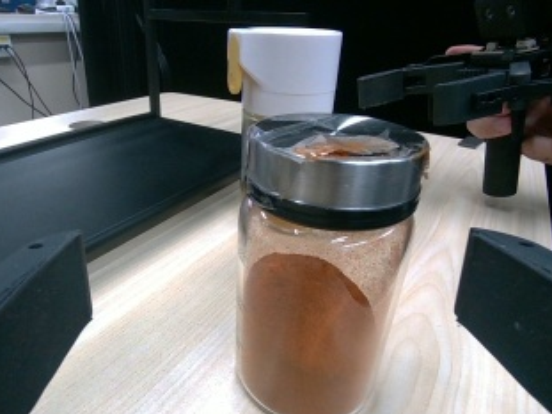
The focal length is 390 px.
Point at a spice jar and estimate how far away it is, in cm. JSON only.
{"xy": [334, 173], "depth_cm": 10.0}
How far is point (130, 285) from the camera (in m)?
0.213
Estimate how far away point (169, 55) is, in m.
1.415
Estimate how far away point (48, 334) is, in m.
0.075
